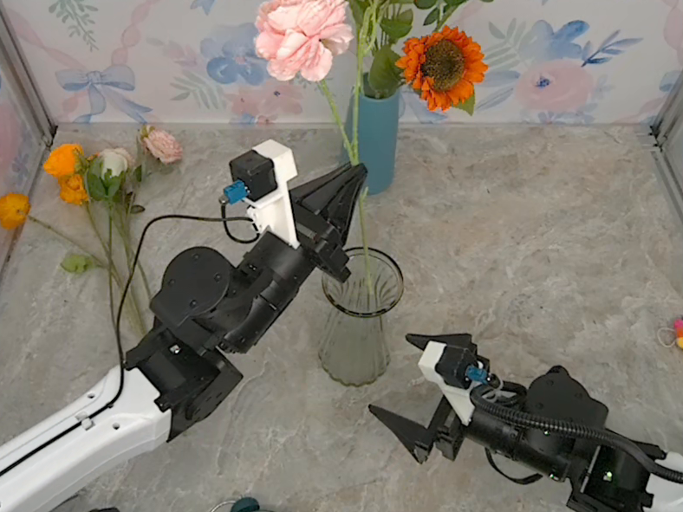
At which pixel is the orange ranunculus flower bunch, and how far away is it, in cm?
(63, 162), 111.6 cm
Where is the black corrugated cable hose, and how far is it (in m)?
(628, 446), 0.625 m
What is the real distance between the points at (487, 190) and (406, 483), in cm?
52.3
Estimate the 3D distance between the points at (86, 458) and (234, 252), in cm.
59.1
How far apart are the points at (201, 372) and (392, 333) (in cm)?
47.1
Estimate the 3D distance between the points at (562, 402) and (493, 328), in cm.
38.4
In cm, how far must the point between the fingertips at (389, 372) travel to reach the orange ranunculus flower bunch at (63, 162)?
69.1
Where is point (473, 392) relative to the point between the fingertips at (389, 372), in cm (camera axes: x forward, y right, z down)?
-6.4, 8.1, 0.4
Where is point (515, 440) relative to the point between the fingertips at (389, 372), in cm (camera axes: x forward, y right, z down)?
-8.7, 11.8, 4.6
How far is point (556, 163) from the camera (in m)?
1.185
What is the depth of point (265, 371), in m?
0.932
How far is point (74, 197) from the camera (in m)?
1.080
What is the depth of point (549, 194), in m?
1.140
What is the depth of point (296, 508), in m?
0.816
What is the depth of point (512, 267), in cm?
104.6
